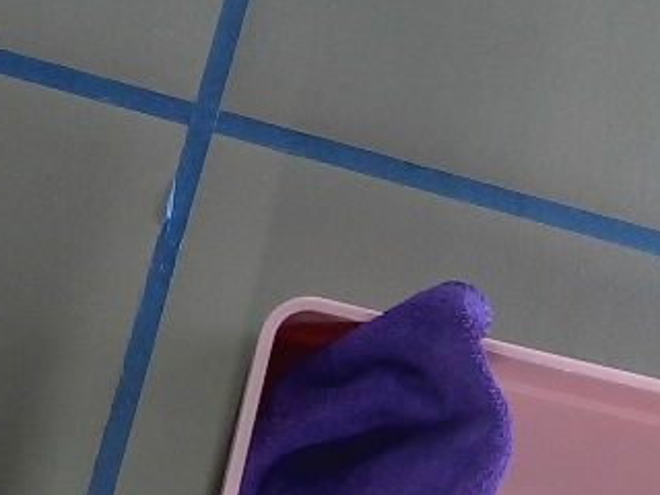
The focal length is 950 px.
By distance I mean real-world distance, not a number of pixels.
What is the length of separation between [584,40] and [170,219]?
7.77 inches

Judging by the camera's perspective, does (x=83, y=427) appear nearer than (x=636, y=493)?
Yes

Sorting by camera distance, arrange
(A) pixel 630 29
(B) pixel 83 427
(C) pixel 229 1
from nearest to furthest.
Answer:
(B) pixel 83 427 → (C) pixel 229 1 → (A) pixel 630 29

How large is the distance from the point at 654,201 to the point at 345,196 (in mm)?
136

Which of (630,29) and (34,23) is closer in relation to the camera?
(34,23)

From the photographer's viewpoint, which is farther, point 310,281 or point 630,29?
point 630,29

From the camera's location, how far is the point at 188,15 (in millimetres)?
398

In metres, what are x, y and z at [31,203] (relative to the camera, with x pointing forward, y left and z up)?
(0.380, 0.122, 0.018)

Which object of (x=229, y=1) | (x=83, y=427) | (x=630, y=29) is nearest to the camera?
(x=83, y=427)

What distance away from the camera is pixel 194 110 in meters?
0.40

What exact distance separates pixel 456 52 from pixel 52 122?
0.573 ft

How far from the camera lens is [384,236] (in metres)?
0.41

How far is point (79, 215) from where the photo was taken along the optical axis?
1.257ft

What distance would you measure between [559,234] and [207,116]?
0.16 meters

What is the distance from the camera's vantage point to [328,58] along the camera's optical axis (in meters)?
0.41

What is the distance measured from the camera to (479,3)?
0.42m

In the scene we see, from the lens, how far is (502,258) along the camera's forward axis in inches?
16.30

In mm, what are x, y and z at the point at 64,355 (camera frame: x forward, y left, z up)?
(378, 107, -44)

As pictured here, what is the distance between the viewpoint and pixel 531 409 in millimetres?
408

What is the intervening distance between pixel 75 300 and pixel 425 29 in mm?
188

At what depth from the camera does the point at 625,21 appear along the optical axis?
17.04 inches

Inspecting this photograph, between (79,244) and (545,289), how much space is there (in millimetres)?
198

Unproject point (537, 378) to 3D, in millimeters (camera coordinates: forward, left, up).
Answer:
(407, -86, -55)
